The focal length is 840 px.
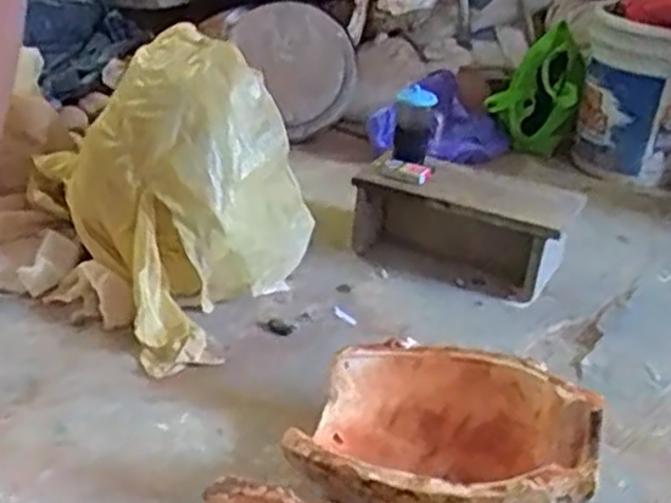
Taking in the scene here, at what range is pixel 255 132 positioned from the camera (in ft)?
4.20

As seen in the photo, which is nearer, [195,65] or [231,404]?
[231,404]

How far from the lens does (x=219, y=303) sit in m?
1.38

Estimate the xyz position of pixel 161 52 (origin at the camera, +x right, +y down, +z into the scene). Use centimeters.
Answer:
(-27.6, -31.5, 133.9)

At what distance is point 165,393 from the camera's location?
3.806 ft

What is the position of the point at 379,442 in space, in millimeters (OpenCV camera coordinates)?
(55, 239, 1047)

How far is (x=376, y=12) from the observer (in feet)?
7.64

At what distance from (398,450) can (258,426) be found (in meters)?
0.19

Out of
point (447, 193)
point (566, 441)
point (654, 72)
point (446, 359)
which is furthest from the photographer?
point (654, 72)

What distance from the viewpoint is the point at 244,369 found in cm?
130.2

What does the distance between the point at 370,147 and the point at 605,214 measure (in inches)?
21.35

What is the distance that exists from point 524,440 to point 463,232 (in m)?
0.50

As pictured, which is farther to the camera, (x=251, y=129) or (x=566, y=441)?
(x=251, y=129)

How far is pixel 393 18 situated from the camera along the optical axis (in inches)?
92.45

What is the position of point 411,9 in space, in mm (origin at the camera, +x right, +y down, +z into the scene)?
(212, -679, 2363)

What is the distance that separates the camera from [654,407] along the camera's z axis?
45.75 inches

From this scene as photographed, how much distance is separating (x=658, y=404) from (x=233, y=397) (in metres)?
0.59

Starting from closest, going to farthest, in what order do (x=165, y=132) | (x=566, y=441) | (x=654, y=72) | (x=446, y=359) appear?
1. (x=566, y=441)
2. (x=446, y=359)
3. (x=165, y=132)
4. (x=654, y=72)

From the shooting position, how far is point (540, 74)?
2.00m

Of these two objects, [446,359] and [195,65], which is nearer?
[446,359]

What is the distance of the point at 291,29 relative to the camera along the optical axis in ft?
6.55

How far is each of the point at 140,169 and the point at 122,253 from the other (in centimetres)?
13.0

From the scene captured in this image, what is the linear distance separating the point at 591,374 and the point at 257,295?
52.0 centimetres
